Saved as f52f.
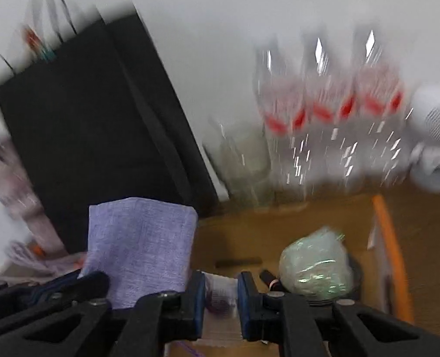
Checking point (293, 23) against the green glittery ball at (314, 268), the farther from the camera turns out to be point (293, 23).
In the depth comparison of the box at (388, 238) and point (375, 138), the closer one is the box at (388, 238).
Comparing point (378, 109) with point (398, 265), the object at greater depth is point (378, 109).
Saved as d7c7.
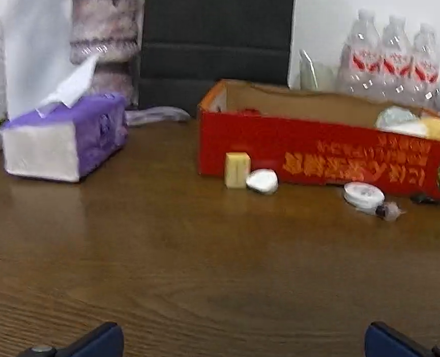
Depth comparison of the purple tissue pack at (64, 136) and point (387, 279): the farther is the purple tissue pack at (64, 136).
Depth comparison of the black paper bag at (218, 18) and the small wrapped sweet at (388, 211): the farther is the black paper bag.
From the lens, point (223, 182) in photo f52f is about 18.7 in away.
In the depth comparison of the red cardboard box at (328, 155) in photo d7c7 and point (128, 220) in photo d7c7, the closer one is point (128, 220) in photo d7c7.
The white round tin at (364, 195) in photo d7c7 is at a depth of 13.9 in.
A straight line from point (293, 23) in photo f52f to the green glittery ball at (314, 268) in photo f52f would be 11.8 in long.
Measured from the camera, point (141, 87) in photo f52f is 14.5 in away.
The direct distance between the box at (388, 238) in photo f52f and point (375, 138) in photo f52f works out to 7.2 in.
